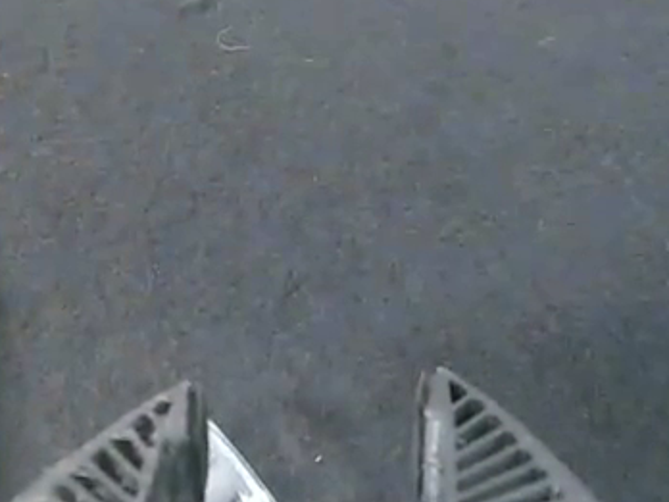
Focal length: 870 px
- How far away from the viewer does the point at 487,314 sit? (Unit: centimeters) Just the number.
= 21.4
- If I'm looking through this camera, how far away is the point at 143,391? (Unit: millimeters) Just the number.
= 210
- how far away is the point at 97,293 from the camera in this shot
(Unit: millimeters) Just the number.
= 224
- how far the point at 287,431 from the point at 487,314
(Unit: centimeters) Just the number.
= 5.6
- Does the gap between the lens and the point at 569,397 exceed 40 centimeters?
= no
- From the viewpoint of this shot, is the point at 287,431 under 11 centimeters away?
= no
